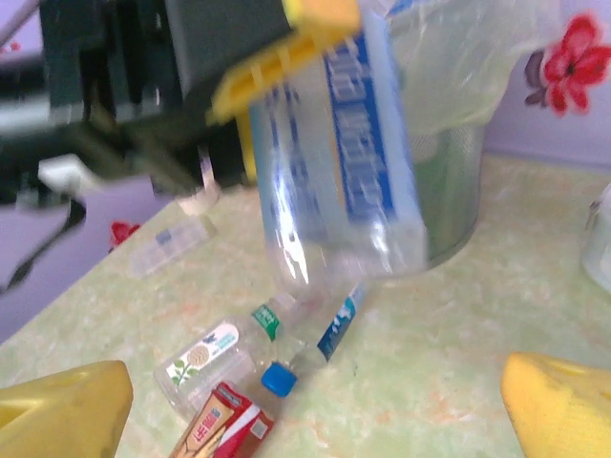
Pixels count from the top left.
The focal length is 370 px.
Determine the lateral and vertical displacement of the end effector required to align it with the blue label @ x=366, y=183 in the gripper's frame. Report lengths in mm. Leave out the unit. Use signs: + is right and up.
(18, 33)

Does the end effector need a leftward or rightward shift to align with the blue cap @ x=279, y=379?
left

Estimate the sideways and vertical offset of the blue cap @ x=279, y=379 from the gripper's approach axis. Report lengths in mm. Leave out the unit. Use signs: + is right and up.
(-29, -204)

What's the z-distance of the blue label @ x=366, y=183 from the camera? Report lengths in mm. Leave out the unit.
128

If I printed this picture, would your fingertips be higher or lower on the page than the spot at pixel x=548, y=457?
higher

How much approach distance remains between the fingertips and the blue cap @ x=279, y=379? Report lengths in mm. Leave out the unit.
191

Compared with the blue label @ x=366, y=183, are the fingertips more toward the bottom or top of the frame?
bottom

